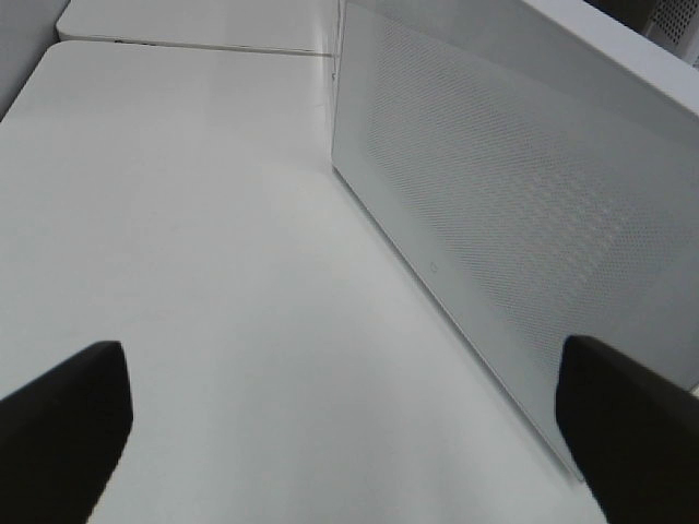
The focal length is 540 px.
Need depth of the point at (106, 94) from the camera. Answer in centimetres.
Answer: 59.7 centimetres
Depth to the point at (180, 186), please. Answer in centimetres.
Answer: 51.1 centimetres
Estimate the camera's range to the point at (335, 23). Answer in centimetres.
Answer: 73.8 centimetres
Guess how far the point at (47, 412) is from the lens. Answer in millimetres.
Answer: 89 millimetres
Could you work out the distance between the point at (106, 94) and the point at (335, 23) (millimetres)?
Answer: 316 millimetres
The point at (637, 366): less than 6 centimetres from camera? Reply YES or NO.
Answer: NO
